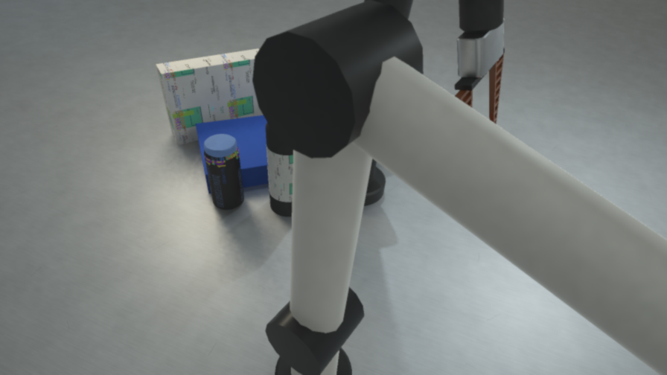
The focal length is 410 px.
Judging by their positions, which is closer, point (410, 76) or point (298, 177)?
point (410, 76)

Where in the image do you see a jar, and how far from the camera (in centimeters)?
(224,171), 75.2 centimeters

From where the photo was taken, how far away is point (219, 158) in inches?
28.99

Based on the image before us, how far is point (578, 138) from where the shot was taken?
110.9 centimetres

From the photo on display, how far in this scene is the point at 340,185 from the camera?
0.968 ft

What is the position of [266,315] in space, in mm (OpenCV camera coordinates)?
(-105, 202, 642)

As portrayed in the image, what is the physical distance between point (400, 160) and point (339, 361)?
1.331 ft

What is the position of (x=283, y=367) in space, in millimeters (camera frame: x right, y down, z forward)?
(-67, 240, 545)

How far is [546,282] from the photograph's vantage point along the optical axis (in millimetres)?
225

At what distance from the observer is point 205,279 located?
689 millimetres

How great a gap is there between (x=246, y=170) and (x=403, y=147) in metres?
0.654

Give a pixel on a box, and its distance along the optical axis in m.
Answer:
[208, 91], 0.942 m

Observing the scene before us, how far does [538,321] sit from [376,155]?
563 mm

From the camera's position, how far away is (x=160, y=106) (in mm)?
1118

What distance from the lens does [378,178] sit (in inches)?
34.17

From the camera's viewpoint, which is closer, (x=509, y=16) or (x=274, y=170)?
(x=274, y=170)

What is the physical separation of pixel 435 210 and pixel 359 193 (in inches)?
22.70

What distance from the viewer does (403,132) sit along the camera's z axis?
23.1 centimetres

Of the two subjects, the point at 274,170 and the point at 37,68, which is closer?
the point at 274,170
